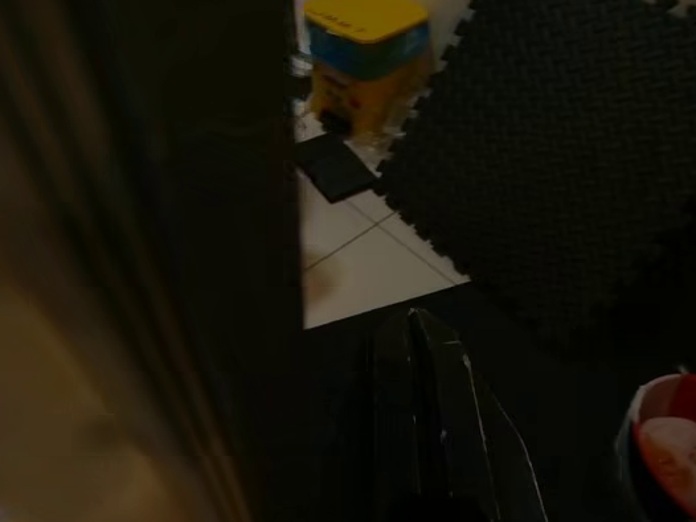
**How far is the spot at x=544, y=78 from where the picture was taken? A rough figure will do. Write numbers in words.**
ninety-six centimetres

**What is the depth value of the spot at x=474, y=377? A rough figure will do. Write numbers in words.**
eight centimetres

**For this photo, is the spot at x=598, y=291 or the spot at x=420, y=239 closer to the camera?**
the spot at x=598, y=291

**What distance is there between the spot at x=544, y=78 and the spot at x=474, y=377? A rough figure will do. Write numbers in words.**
one hundred one centimetres

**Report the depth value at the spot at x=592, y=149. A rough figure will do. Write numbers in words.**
ninety-two centimetres

